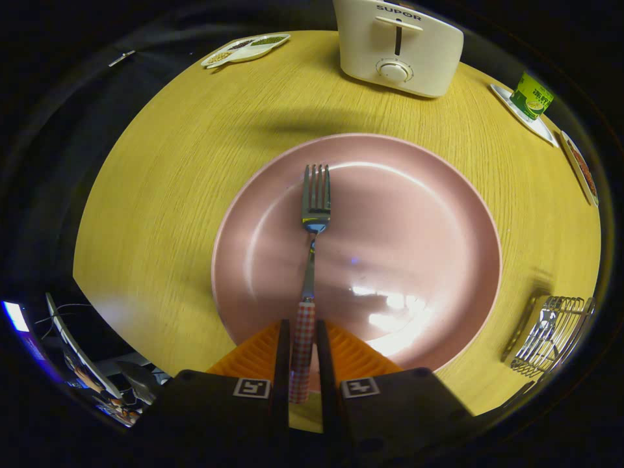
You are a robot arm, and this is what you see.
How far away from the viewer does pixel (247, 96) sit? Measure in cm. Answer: 20.4 cm
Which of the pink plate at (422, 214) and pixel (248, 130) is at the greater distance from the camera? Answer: Pixel (248, 130)
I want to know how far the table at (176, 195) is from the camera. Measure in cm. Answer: 17.8 cm
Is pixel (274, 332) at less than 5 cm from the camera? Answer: No
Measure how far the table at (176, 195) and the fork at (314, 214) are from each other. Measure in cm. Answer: 14.3 cm
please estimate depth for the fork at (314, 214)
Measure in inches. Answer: 5.7 in
